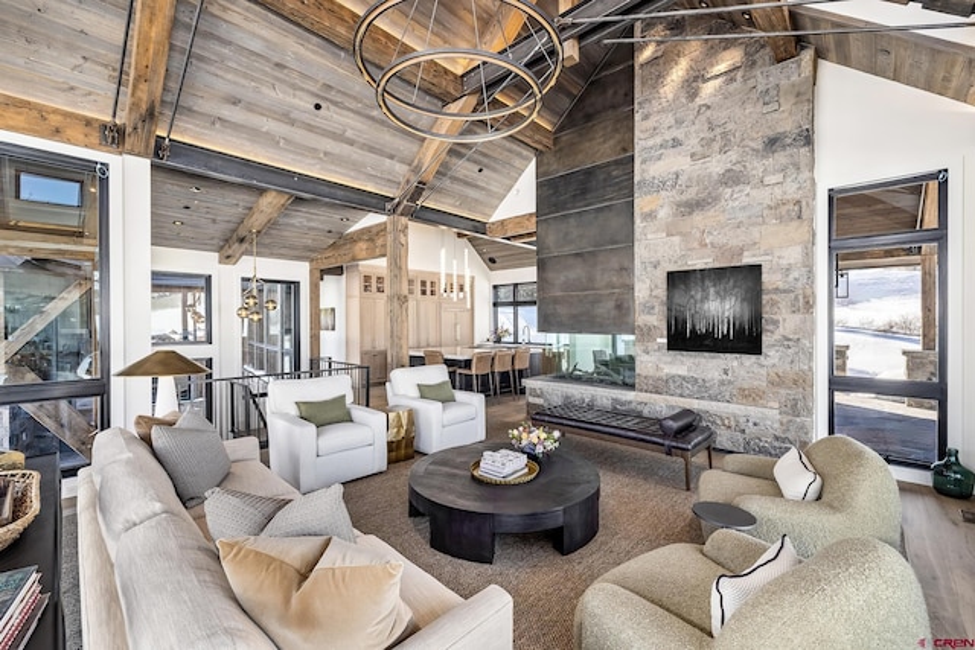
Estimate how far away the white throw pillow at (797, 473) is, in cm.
249.2
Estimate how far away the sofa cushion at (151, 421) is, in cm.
273.4
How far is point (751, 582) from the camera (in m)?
1.337
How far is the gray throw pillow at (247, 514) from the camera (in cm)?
153.0
